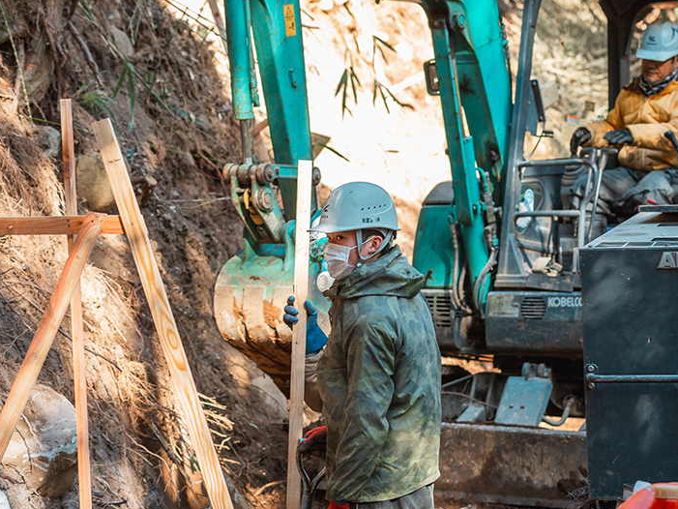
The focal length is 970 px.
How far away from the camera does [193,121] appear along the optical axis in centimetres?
835

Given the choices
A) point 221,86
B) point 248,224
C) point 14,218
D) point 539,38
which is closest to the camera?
point 14,218

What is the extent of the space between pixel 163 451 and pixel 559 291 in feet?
8.56

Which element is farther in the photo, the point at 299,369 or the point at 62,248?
the point at 62,248

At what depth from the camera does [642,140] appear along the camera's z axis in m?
6.25

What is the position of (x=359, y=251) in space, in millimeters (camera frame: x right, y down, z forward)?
(72, -12, 3464)

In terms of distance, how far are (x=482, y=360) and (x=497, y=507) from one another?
6.06 ft

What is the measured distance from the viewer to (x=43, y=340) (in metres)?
2.91

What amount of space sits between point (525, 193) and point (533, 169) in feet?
1.42

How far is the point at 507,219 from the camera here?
633 centimetres

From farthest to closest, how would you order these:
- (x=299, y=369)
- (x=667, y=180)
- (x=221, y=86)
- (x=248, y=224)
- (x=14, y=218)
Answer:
(x=221, y=86)
(x=667, y=180)
(x=248, y=224)
(x=299, y=369)
(x=14, y=218)

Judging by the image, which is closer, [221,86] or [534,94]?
[534,94]

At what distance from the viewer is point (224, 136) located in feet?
28.7

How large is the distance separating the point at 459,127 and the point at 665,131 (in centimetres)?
130

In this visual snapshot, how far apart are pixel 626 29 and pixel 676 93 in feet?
3.88

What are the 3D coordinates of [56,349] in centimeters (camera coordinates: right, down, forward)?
(-153, 52, 518)

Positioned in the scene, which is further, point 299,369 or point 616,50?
point 616,50

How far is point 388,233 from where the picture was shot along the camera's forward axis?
3480mm

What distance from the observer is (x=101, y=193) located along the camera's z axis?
6308 millimetres

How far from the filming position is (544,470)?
559cm

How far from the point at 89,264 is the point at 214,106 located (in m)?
3.46

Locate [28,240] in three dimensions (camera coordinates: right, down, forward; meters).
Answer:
(-1.79, -0.08, 5.51)

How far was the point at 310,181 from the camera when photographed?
465 centimetres
